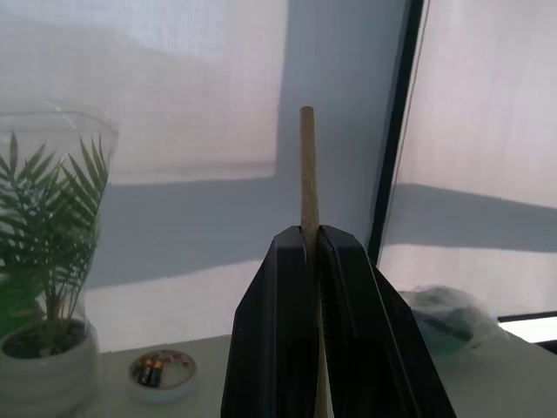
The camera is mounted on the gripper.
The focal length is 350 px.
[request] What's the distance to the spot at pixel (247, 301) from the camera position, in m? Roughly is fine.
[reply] 0.07 m
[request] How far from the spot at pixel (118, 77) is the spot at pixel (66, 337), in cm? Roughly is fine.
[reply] 42 cm
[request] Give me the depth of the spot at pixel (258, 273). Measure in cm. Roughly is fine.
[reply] 8 cm
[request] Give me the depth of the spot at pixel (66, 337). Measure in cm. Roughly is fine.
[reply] 38 cm
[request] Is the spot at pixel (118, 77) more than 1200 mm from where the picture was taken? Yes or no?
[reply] no
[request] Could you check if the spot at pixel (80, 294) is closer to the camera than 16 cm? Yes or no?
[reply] no
